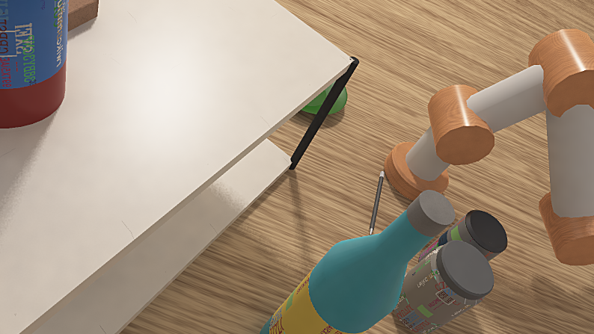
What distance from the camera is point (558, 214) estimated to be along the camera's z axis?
70.2 cm

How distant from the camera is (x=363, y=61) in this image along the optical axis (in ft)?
3.290

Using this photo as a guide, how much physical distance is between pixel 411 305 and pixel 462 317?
125 millimetres

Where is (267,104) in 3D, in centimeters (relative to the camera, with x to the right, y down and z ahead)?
(-2.9, -6.1, 46.9)

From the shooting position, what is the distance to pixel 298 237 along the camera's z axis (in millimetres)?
657

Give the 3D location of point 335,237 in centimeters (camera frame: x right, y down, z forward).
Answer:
(5.5, 10.2, 68.0)

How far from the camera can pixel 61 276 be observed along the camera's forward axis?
297mm

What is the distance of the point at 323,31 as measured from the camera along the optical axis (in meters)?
1.015

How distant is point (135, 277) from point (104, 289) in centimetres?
3.3

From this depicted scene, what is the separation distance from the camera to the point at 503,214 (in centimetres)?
86.0

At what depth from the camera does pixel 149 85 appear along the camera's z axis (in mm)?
425

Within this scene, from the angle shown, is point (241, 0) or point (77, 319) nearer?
point (77, 319)

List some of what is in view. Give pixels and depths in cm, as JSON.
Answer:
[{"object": "bottle", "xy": [354, 284], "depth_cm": 38.9}, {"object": "pen", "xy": [376, 202], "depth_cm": 74.6}, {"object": "jar", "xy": [444, 287], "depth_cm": 55.8}]

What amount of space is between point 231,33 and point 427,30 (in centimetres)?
83.1

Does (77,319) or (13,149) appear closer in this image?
(13,149)

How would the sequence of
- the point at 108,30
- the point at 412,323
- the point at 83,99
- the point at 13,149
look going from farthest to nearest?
the point at 412,323
the point at 108,30
the point at 83,99
the point at 13,149

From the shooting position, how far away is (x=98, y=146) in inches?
14.41

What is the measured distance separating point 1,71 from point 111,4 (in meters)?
0.195
